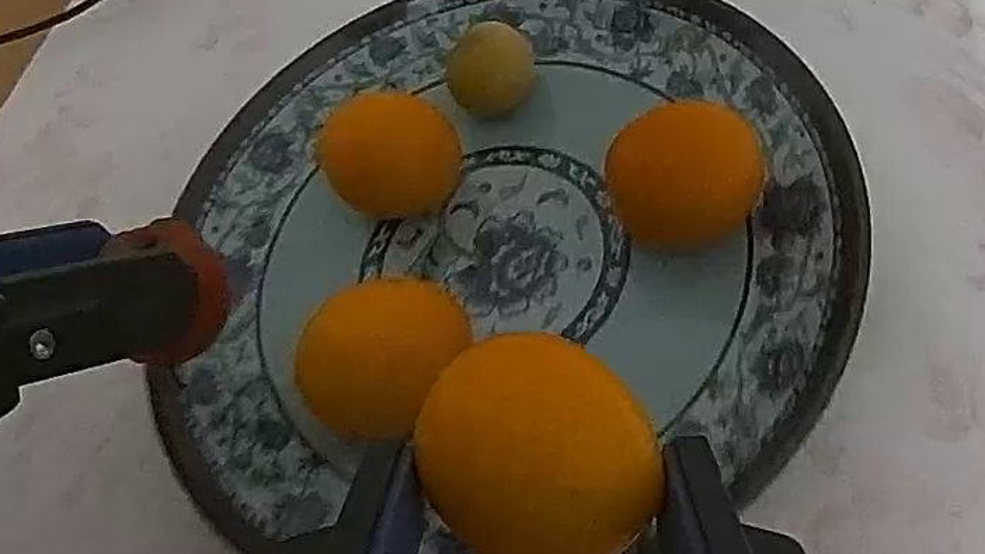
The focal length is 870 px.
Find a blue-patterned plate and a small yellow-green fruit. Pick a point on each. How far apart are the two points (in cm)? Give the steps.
Blue-patterned plate: at (821, 310), depth ≈ 17.1 cm
Small yellow-green fruit: at (488, 68), depth ≈ 21.8 cm
Difference in the image plane ≈ 9.2 cm
Depth difference = 21.8 - 17.1 = 4.7 cm
Total distance = sqrt(difference in the image plane^2 + depth difference^2) = sqrt(9.2^2 + 4.7^2) = 10.3 cm
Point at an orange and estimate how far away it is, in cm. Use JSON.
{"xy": [538, 450], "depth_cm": 10.7}
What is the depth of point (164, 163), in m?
0.263
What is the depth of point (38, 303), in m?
0.126
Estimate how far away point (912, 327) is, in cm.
17.7
